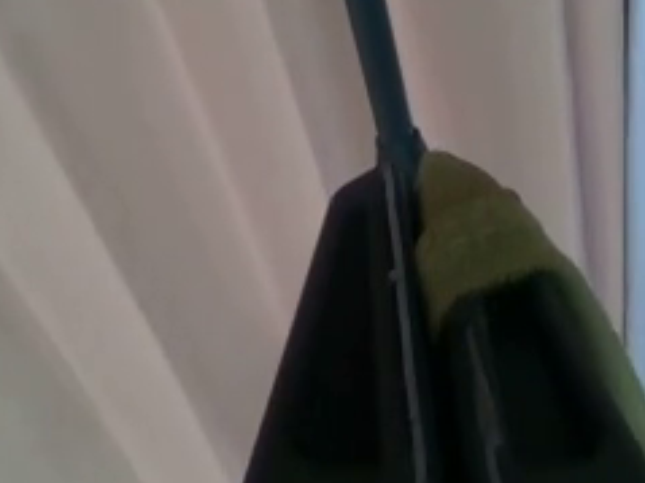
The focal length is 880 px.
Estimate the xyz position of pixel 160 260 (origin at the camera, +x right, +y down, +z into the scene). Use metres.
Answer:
(-0.137, 0.015, 0.753)

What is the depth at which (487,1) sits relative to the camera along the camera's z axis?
0.641 metres

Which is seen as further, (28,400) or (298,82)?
(28,400)

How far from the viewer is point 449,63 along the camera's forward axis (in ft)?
2.288

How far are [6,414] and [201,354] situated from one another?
8.20 inches

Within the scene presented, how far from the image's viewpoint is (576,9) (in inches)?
24.85

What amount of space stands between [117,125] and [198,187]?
0.353 feet

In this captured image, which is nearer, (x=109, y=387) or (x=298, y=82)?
(x=298, y=82)

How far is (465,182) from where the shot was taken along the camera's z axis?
0.129 meters

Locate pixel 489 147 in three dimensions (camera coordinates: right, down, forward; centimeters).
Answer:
(14.2, -8.1, 73.6)

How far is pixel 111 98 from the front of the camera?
0.654 m

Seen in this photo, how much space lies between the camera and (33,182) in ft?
2.166

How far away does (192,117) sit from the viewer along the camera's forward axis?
720mm

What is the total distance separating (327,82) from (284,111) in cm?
4.0

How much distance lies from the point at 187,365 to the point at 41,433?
19.9 centimetres

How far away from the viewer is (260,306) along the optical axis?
0.873m

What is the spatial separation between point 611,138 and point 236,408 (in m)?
0.455

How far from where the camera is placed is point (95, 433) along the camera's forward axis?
94.5cm

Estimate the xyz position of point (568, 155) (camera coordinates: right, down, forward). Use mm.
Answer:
(199, -71, 704)

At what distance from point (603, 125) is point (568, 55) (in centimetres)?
7.9
